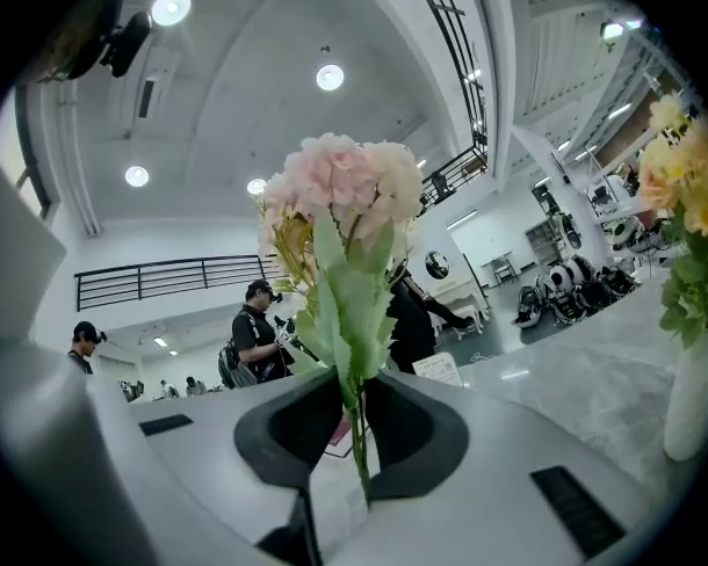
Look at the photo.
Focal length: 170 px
1. Could you estimate how far point 492,355 is from the camera? Use a full sentence.
The camera's distance to point 492,355 comes out to 5.0 feet.
2. distance point 492,355 and point 440,365
Use a full sentence.
Point 440,365 lies at a distance from point 492,355 of about 5.7 feet.
3. What's the 3D distance point 217,246 to point 449,136? Use a full sentence.
The 3D distance between point 217,246 and point 449,136 comes to 27.0 feet.
4. How far does the camera sit from point 503,173? Use a full sentence.
The depth of point 503,173 is 9.0 feet.
5. Depth estimate for point 217,246, please. Use a full sentence.
The z-distance from the camera to point 217,246 is 13.1 feet.
